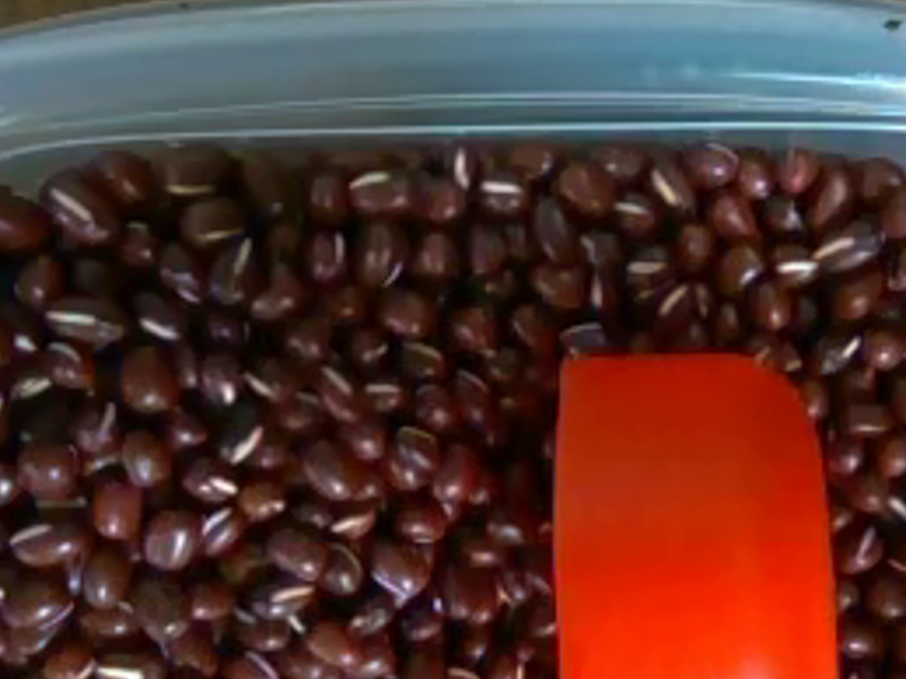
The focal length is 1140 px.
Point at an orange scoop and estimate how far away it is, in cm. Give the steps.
Location: (690, 628)
Opposite edges: (558, 604), (834, 600)
Apparent span = sqrt((834 - 558)**2 + (604 - 600)**2) = 276 px
True span ~ 2.8 cm
Depth = focal length * true span / apparent span = 1140 * 2.8 / 276 = 11.6 cm
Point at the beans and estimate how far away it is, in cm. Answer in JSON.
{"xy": [180, 572], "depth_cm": 13.5}
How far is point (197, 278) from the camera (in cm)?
12.7
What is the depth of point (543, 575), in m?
0.13
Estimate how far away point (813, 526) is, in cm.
11.8
